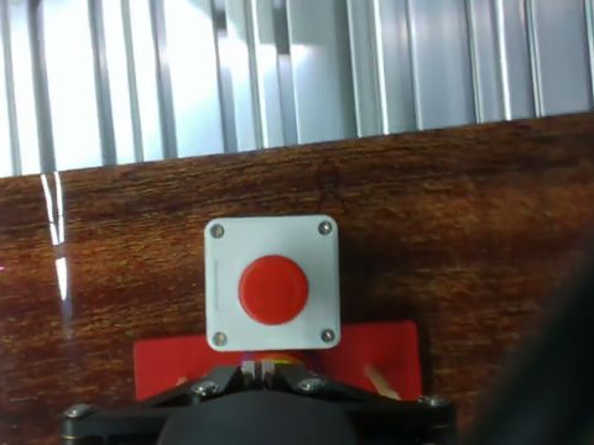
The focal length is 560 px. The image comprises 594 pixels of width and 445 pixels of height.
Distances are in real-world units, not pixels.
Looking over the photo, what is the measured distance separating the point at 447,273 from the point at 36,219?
0.891 feet

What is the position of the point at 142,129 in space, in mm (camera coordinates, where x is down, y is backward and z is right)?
(-62, -365, -102)

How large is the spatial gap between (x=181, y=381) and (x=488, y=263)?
212mm

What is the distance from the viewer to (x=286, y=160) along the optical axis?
1.207ft

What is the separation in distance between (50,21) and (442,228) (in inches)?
11.49

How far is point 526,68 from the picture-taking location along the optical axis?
14.83 inches

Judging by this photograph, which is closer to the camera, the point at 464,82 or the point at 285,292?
the point at 285,292

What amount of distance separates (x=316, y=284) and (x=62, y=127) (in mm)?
201

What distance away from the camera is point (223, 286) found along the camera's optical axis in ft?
0.97

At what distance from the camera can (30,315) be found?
1.178ft

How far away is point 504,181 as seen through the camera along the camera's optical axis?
1.230 ft

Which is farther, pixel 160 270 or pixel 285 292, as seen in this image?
pixel 160 270

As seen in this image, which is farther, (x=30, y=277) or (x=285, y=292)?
(x=30, y=277)

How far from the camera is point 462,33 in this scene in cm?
37.4

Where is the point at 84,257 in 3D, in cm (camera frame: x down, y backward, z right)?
(2.3, -36.1, -13.9)

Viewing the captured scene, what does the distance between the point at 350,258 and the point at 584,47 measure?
0.21 m

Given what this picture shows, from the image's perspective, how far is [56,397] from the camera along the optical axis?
361 millimetres

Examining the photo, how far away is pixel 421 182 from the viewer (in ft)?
1.22

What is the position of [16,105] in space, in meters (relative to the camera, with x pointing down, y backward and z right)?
(-0.077, -0.360, -0.184)

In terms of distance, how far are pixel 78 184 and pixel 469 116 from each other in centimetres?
26.1

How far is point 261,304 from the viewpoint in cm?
26.9
